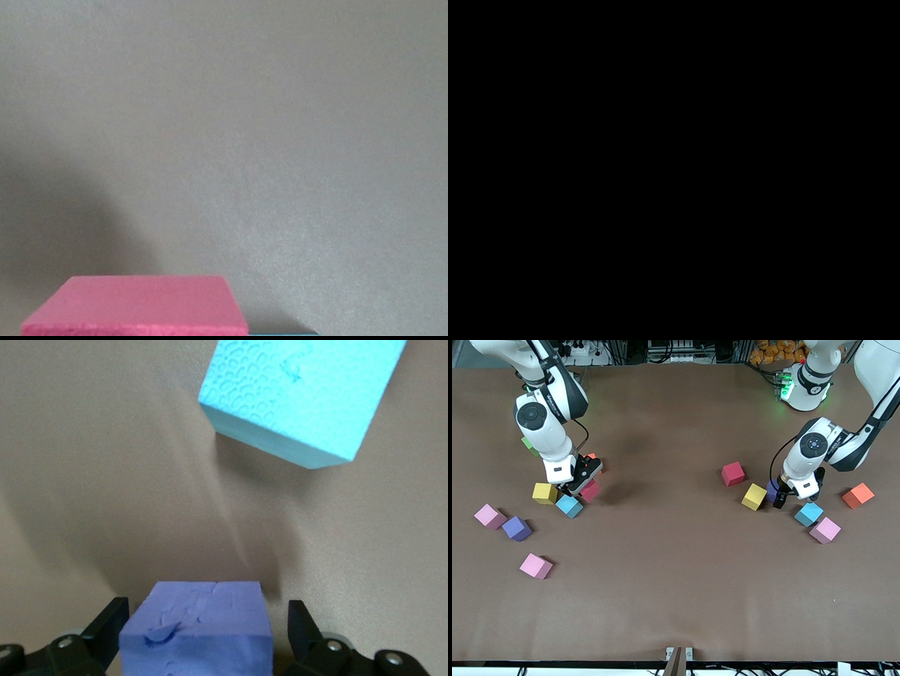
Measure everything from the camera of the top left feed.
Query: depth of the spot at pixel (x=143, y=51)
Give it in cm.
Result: 28 cm
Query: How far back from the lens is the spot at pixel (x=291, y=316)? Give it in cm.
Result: 28 cm
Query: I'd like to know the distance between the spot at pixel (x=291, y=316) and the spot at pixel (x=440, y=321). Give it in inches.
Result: 4 in
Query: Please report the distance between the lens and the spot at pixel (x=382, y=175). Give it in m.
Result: 0.29 m
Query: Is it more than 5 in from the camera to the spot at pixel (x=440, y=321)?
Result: yep
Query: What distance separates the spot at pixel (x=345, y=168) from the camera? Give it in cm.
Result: 29 cm
